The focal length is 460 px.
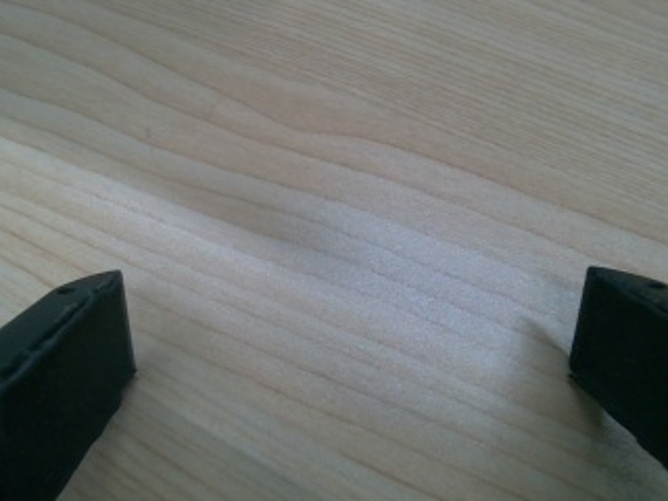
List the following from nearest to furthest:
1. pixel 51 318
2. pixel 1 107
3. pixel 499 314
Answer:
pixel 51 318 < pixel 499 314 < pixel 1 107

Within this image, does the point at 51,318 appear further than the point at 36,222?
No

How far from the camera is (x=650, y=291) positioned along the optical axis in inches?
2.87

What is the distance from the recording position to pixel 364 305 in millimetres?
102

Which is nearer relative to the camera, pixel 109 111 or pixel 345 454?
pixel 345 454

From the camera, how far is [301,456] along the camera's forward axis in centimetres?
8.8

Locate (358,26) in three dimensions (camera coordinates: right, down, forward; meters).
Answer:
(0.007, -0.072, 0.145)

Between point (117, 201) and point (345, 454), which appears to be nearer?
point (345, 454)

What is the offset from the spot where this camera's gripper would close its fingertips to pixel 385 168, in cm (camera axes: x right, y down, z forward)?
(1.0, -2.8, 0.7)

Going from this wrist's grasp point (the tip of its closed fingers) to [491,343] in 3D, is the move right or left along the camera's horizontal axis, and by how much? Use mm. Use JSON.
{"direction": "right", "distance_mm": 31}

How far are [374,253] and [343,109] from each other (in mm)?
46

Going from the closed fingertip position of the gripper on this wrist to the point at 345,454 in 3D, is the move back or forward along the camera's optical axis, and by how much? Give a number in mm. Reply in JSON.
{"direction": "back", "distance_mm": 24}

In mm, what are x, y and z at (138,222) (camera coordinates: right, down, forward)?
(-48, -7, 109)

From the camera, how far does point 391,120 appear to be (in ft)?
0.42

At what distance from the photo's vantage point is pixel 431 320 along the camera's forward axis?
10.2 cm

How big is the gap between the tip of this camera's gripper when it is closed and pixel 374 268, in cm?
0.9

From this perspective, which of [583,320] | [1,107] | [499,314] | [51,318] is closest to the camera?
[51,318]

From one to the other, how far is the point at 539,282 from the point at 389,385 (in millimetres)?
43

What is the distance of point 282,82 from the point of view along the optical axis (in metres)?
0.13

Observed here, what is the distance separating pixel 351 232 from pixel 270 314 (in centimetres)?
2.8

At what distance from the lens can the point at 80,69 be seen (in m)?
0.13

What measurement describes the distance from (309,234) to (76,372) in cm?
6.1

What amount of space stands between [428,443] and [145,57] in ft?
0.43

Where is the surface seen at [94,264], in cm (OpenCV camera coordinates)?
(-5.7, 0.3, 10.4)

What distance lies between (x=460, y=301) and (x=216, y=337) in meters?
0.06

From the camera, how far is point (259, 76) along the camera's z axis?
5.24 inches

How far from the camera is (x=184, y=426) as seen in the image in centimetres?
8.9
